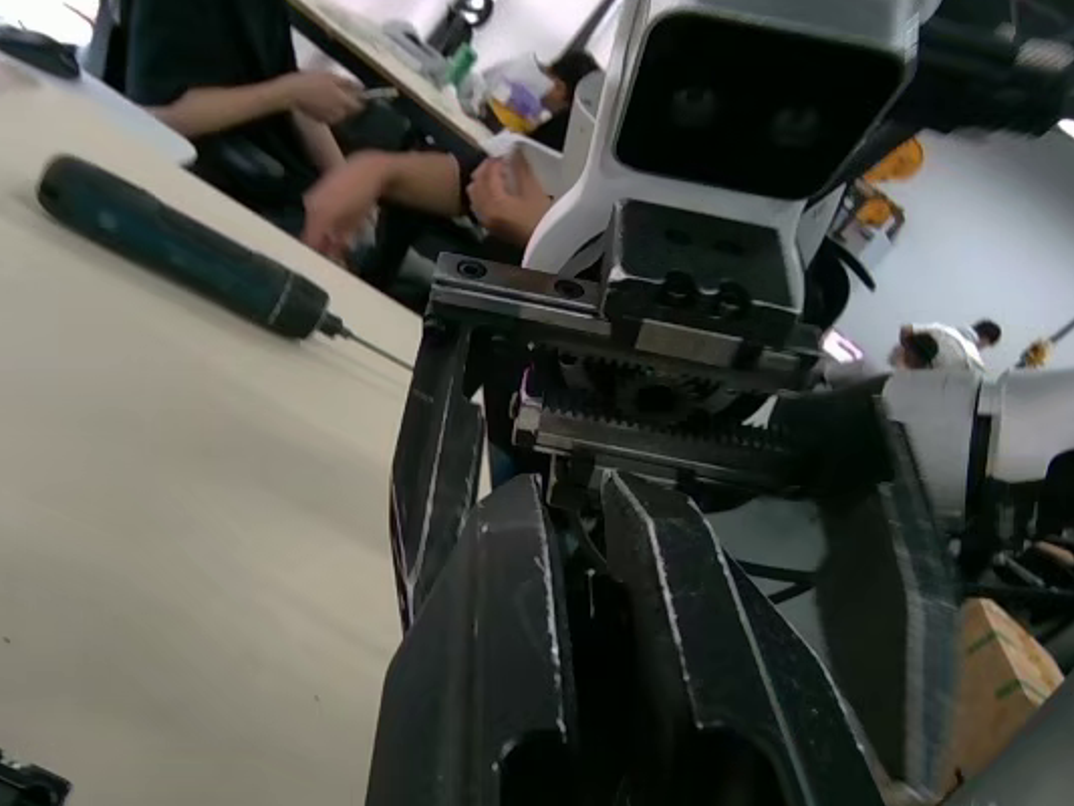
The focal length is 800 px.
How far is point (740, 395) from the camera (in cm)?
14.6
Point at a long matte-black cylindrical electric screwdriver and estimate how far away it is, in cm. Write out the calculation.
Position in the image: (180, 246)
Endpoints: (210, 299), (239, 244)
Size in the image = sqrt((239 - 210)^2 + (299 - 244)^2) = 62 px
Real size: about 3.9 cm
Depth = focal length * real size / size in the image = 800 * 3.9 / 62 = 50.3 cm
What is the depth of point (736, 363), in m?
0.140
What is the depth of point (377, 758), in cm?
6.1
